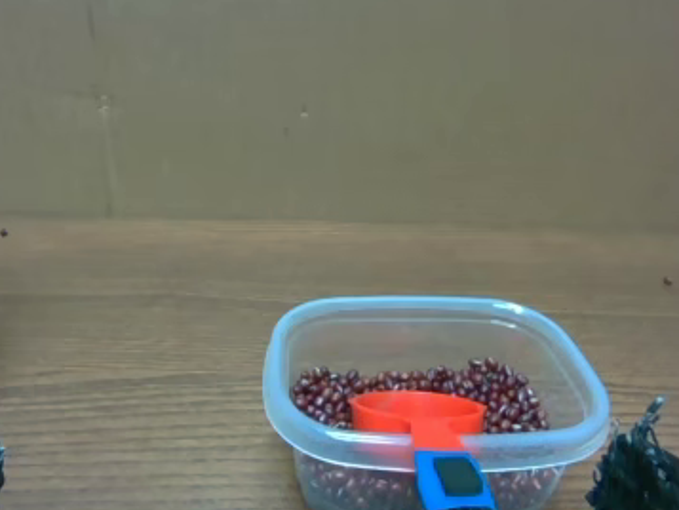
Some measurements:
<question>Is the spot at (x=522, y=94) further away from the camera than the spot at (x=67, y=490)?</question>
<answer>Yep</answer>
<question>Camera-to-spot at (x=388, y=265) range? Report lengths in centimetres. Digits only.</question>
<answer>55.0</answer>
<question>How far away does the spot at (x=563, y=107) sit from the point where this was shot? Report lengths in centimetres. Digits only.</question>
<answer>58.9</answer>
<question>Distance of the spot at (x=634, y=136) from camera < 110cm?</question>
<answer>Yep</answer>
